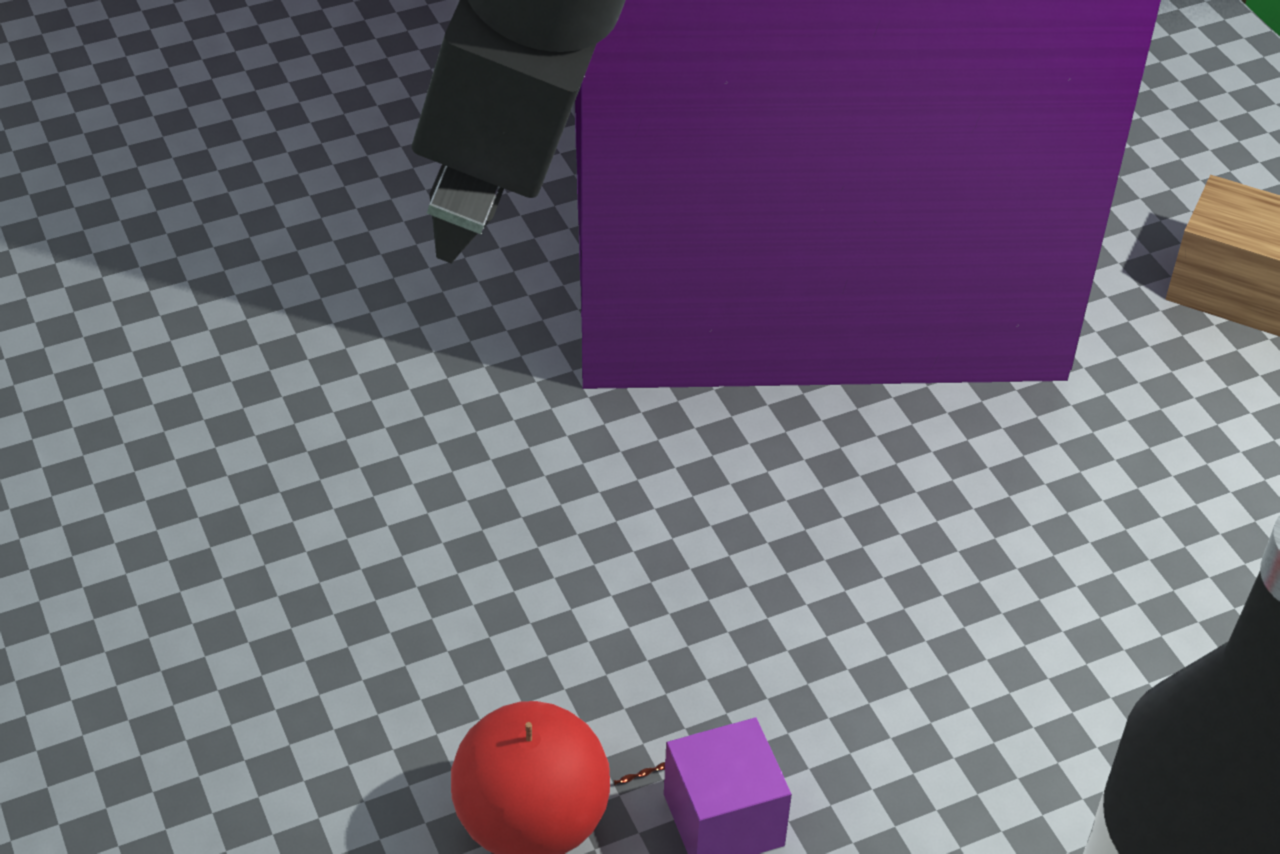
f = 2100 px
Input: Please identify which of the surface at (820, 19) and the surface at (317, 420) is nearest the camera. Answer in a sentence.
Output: The surface at (820, 19) is closest.
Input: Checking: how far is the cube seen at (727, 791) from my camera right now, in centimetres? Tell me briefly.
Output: Roughly 86.4 cm.
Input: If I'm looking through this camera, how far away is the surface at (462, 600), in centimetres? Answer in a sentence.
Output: It's roughly 98.0 cm from the lens.
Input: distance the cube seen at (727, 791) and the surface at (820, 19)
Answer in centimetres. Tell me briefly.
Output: Best guess: 33.3 cm.
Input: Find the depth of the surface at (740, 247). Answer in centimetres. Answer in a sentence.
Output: That's 100.8 cm.
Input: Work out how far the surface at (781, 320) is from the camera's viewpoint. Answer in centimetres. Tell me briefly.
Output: Maybe 104.5 cm.
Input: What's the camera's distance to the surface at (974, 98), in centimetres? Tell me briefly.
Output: Approximately 94.8 cm.
